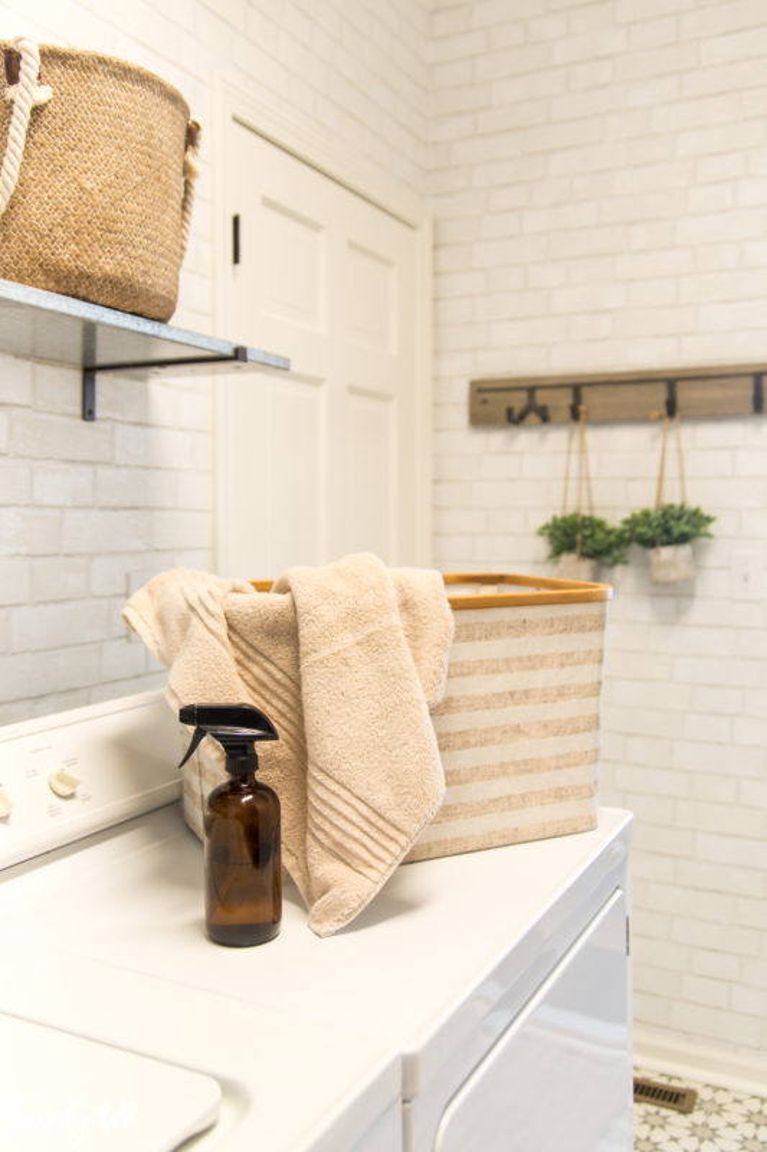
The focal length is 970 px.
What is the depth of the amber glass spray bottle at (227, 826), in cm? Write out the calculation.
Edges: (225, 705), (241, 948)
Real size ~ 24.7 cm
Size in the image = sqrt((241 - 225)**2 + (948 - 705)**2) = 244 px
Distance = focal length * real size / size in the image = 970 * 24.7 / 244 = 98.2 cm
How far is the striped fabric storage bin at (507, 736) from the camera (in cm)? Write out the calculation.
Edges: (522, 574), (497, 848)
Real size ~ 34.9 cm
Size in the image = sqrt((522 - 497)**2 + (848 - 574)**2) = 275 px
Distance = focal length * real size / size in the image = 970 * 34.9 / 275 = 123.1 cm
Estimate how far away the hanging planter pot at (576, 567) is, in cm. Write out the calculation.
Edges: (555, 565), (598, 570)
Real size ~ 11.5 cm
Size in the image = sqrt((598 - 555)**2 + (570 - 565)**2) = 43 px
Distance = focal length * real size / size in the image = 970 * 11.5 / 43 = 259.4 cm
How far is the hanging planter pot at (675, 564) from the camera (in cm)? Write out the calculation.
Edges: (648, 564), (696, 564)
Real size ~ 12.2 cm
Size in the image = 696 - 648 = 48 px
Distance = focal length * real size / size in the image = 970 * 12.2 / 48 = 246.5 cm
